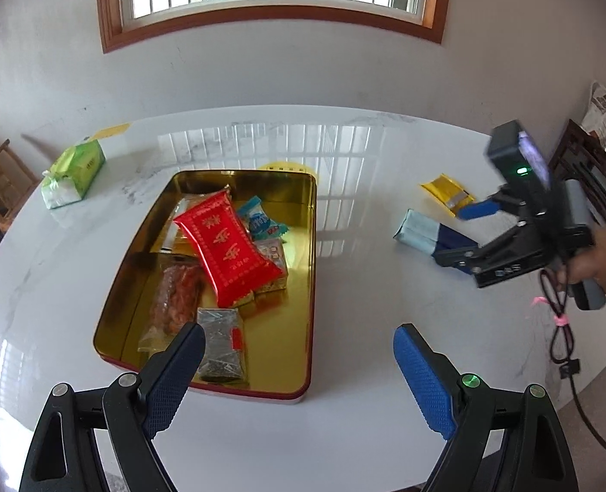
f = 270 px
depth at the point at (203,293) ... 9.1 inches.
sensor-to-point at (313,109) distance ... 22.3 inches.
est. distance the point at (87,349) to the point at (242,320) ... 7.1 inches.
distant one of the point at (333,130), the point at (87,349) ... The point at (333,130).
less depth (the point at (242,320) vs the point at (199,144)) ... The point at (242,320).
